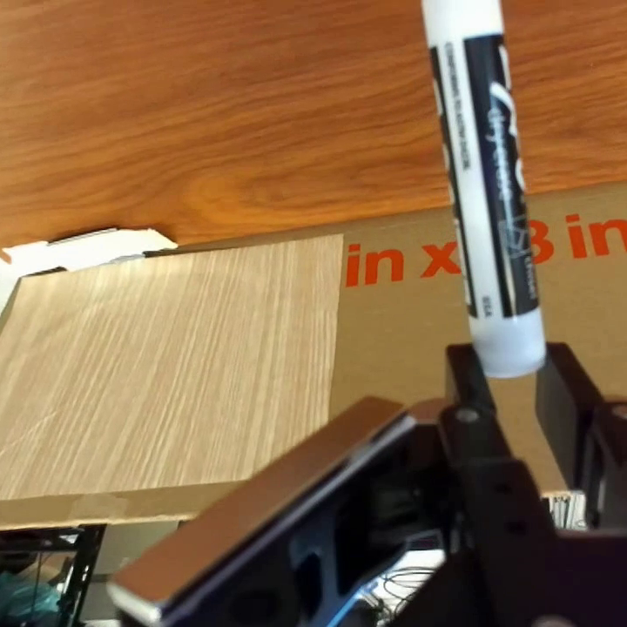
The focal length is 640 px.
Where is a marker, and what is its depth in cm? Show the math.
Position in the image: (488, 178)
Edges: (450, 191), (523, 181)
Apparent size = sqrt((523 - 450)**2 + (191 - 181)**2) = 74 px
Physical size ~ 1.7 cm
Distance from the camera = focal length * physical size / apparent size = 640 * 1.7 / 74 = 14.7 cm
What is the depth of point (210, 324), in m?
0.36
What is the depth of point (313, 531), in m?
0.10
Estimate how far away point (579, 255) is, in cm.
33.3
